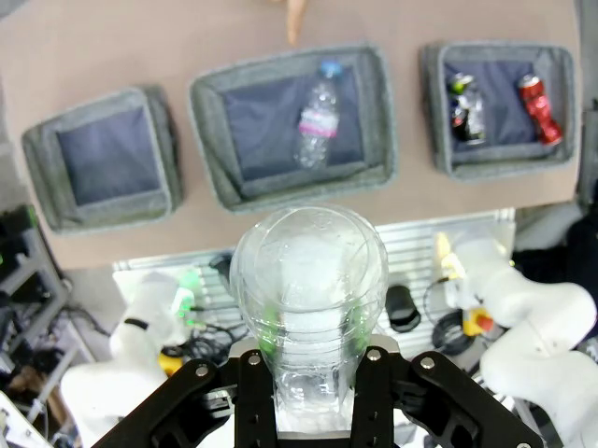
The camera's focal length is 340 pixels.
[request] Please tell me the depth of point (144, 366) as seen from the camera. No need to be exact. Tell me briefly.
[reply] The camera's distance to point (144, 366) comes out to 57 centimeters.
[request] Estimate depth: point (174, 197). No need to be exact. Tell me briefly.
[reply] Measured from the camera, point (174, 197) is 54 centimeters away.
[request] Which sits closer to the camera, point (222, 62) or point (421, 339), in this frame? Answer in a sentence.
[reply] Of point (222, 62) and point (421, 339), the one in front from the camera's view is point (222, 62).
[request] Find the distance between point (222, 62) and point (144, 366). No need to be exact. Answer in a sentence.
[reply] A straight line from point (222, 62) to point (144, 366) would be 56 centimeters long.
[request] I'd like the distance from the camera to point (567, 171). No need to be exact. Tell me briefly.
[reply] Point (567, 171) is at a depth of 56 centimeters.
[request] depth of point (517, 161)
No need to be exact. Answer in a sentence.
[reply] From where the picture was taken, point (517, 161) is about 52 centimeters away.
